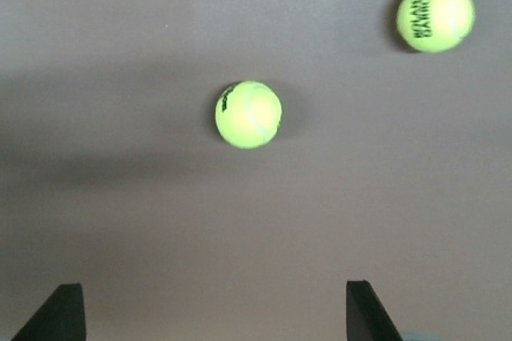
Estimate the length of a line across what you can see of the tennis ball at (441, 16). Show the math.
True size ≈ 7.1 cm
Edge pixels: (397, 16), (474, 16)
Apparent size = 474 - 397 = 77 px
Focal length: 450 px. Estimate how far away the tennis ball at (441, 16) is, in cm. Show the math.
Distance from the camera = focal length · true size / apparent size = 450 · 7.1 / 77 = 41.5 cm
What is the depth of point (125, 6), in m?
0.463
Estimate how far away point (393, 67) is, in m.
0.482
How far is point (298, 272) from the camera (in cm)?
53.5
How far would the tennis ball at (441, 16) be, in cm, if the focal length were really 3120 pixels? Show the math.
Distance from the camera = focal length · true size / apparent size = 3120 · 7.1 / 77 = 287.7 cm
